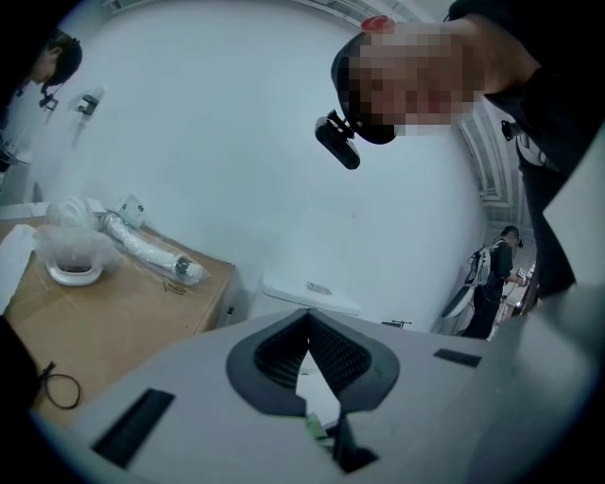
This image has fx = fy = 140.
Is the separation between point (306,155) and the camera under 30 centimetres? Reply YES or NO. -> NO
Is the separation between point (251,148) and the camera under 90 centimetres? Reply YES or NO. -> YES
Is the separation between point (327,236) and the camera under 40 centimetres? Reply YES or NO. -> NO
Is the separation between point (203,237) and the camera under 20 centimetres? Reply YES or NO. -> NO
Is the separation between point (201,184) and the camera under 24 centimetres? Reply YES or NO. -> NO
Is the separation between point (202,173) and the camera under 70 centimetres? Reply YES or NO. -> YES
